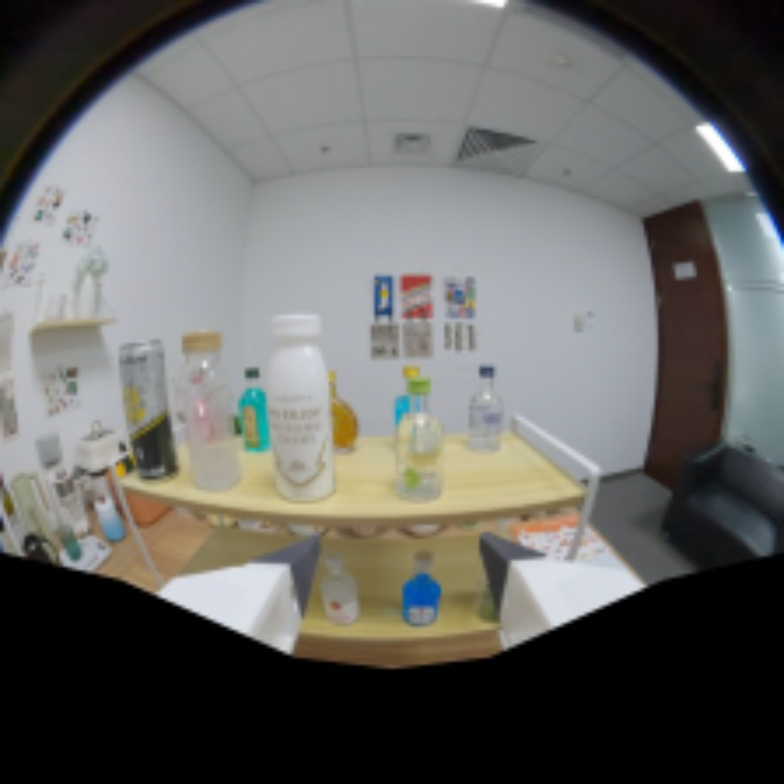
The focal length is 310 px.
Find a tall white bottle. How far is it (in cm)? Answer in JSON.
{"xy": [299, 386], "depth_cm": 22.0}
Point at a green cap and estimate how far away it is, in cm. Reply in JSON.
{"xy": [421, 386], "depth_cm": 23.2}
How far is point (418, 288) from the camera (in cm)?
197.1
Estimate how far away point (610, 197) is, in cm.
168.9
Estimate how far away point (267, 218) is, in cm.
187.1
